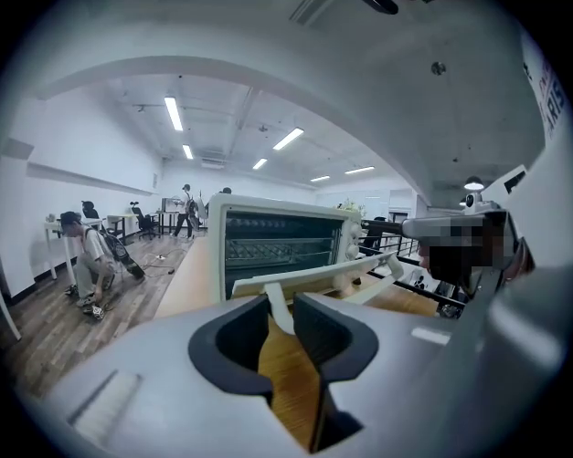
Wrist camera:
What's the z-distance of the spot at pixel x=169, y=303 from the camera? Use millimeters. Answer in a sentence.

The camera is separated from the spot at pixel x=169, y=303 by 269mm.

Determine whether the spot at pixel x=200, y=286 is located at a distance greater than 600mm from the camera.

no

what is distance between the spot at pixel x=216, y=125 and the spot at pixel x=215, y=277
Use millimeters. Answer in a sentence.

The segment joining the spot at pixel x=216, y=125 and the spot at pixel x=215, y=277 has a length of 4698mm.

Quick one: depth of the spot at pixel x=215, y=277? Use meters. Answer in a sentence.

The spot at pixel x=215, y=277 appears at a camera distance of 0.224m.

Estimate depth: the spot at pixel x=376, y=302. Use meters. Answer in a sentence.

In camera coordinates, the spot at pixel x=376, y=302 has a depth of 0.386m.

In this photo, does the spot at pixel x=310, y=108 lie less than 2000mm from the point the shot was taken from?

yes

